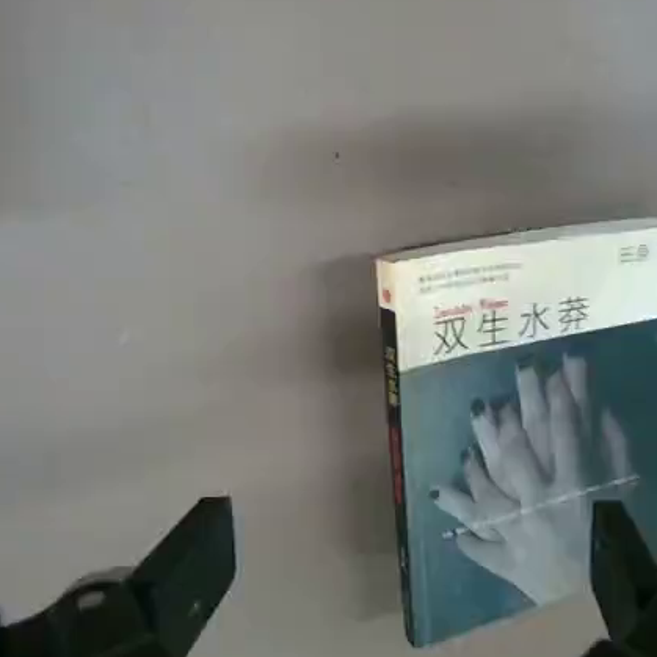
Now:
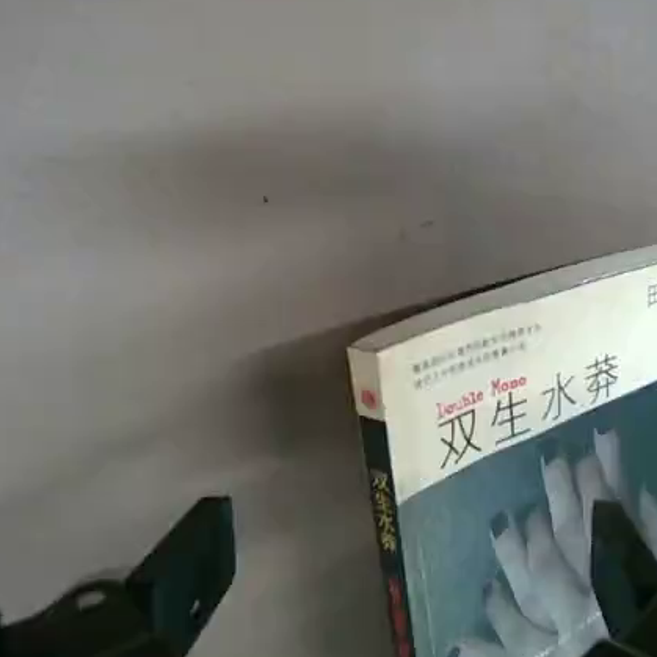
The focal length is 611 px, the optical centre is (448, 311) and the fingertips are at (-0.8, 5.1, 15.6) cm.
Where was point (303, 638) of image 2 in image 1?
[332, 473]
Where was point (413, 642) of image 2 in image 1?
[403, 476]
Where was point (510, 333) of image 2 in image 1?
[497, 266]
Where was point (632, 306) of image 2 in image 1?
[606, 262]
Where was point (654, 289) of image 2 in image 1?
[627, 251]
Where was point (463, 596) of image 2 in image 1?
[445, 453]
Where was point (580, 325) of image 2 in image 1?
[558, 270]
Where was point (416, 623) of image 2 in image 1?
[406, 463]
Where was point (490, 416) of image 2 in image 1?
[476, 324]
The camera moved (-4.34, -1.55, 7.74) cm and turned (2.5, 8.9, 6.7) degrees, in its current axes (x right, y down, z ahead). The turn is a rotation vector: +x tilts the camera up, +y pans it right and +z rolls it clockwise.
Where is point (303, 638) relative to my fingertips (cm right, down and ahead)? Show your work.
Same point in image 1: (332, 473)
Lens distortion: small
Without the rotation = (332, 473) rotated by (-2.5, -8.9, -6.7) degrees = (251, 528)
Disparity in y = 528 - 638 = -110 px
Pixels from centre = 528 - 311 = 217 px
Depth = (focal length * move down - pixels from centre * move ahead) / disparity = (611 * (-1.55) - 217 * 7.74) / (-110) = (-947.05 - 1679.58) / (-110) = -2626.63 / (-110) = 23.9 cm
Right of the camera ~ -5.7 cm
Down from the camera ~ 13.0 cm
Offset = (right, down, depth) - fingertips = (-5.7, 13.0, 23.9) - (-0.8, 5.1, 15.6) = (-4.9, 7.9, 8.3) cm
Is that point where the fingertips would close? no
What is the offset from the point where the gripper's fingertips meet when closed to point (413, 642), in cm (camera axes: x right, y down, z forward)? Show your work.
Same point in image 1: (403, 476)
Lens distortion: small
Without the rotation = (403, 476) rotated by (-2.5, -8.9, -6.7) degrees = (327, 519)
Disparity in y = 519 - 642 = -123 px
Pixels from centre = 519 - 311 = 208 px
Depth = (focal length * move down - pixels from centre * move ahead) / disparity = (611 * (-1.55) - 208 * 7.74) / (-123) = (-947.05 - 1609.92) / (-123) = -2556.97 / (-123) = 20.8 cm
Right of the camera = (x - centre x) * depth / focal length = (413 - 448) * 20.8 / 611 = -1.2 cm
Down from the camera = (y - centre y) * depth / focal length = (642 - 311) * 20.8 / 611 = 11.3 cm
Offset = (right, down, depth) - fingertips = (-1.2, 11.3, 20.8) - (-0.8, 5.1, 15.6) = (-0.4, 6.2, 5.2) cm
Is that point where the fingertips would close? no
